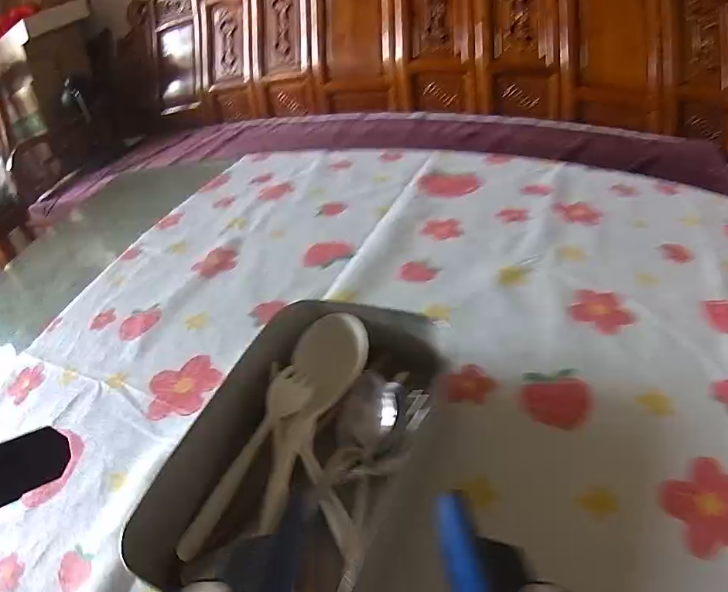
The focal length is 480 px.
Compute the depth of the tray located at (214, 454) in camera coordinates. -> ~26.4 centimeters.
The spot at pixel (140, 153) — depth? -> ~148.0 centimeters.
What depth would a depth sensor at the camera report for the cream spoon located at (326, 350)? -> ~31.3 centimeters.
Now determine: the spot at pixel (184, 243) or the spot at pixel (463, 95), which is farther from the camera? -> The spot at pixel (463, 95).
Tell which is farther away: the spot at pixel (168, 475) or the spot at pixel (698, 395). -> The spot at pixel (698, 395).
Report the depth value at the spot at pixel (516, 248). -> ~43.8 centimeters.
